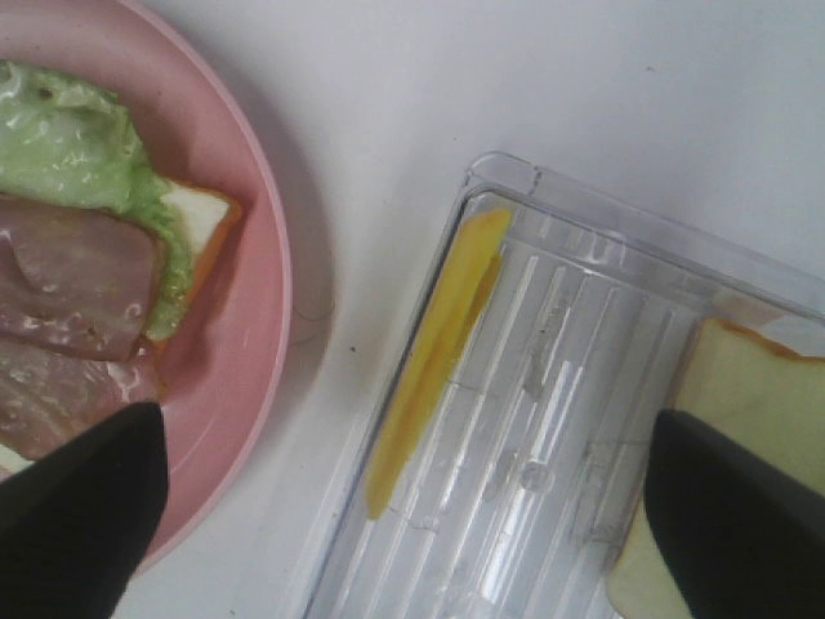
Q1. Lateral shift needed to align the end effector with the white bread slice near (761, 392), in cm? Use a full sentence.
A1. Relative to the jaws, the side-to-side position of the white bread slice near (761, 392) is 10.8 centimetres right.

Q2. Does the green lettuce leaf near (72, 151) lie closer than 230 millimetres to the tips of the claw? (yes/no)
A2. yes

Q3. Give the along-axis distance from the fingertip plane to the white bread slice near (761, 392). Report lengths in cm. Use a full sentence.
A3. The fingertips would draw even with the white bread slice near (761, 392) after a forward move of 7.0 centimetres.

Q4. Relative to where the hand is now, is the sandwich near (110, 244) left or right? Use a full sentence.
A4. In the photo, the sandwich near (110, 244) is found to the left of the gripper.

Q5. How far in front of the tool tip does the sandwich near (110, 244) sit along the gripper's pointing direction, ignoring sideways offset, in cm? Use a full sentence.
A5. The along-axis distance from the fingertips to the sandwich near (110, 244) works out to 8.6 centimetres.

